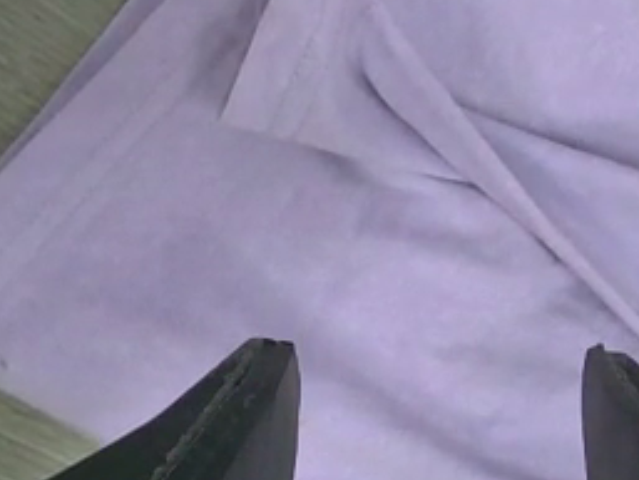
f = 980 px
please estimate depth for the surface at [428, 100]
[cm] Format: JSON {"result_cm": 27.5}
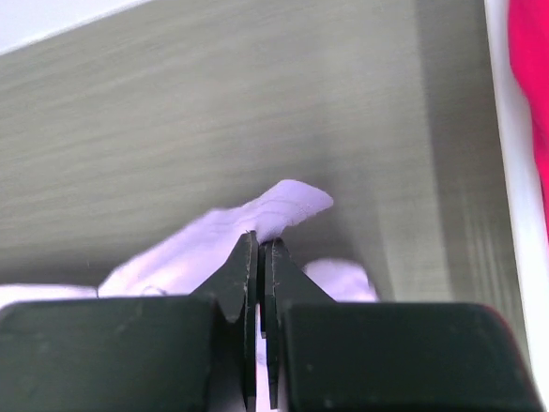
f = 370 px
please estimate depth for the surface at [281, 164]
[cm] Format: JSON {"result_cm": 31.8}
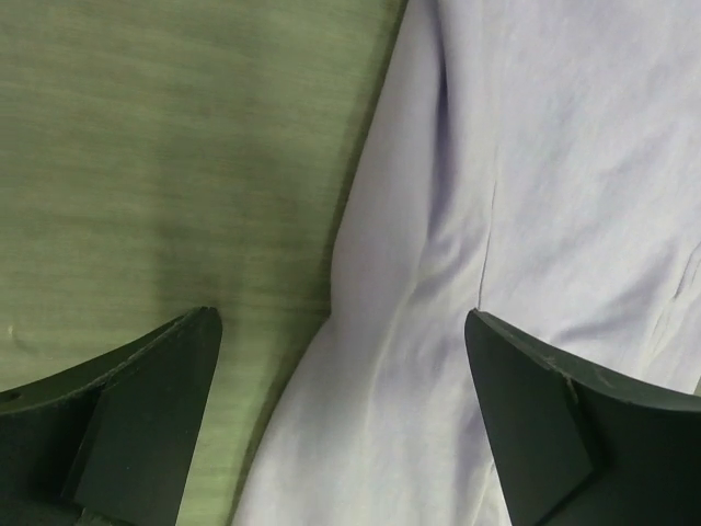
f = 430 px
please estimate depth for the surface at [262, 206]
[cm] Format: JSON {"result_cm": 15.2}
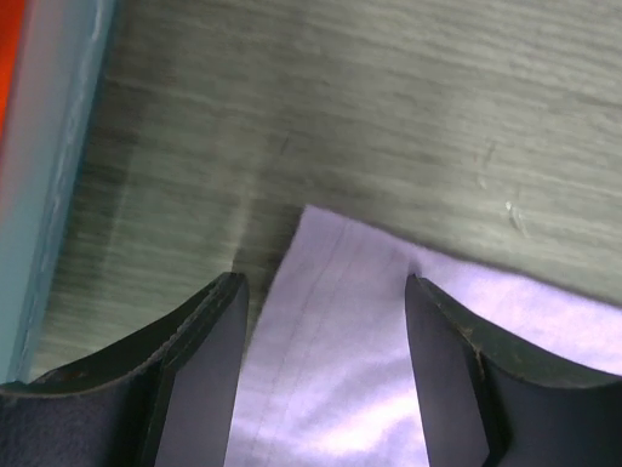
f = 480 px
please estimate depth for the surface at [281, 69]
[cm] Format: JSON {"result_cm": 13.9}
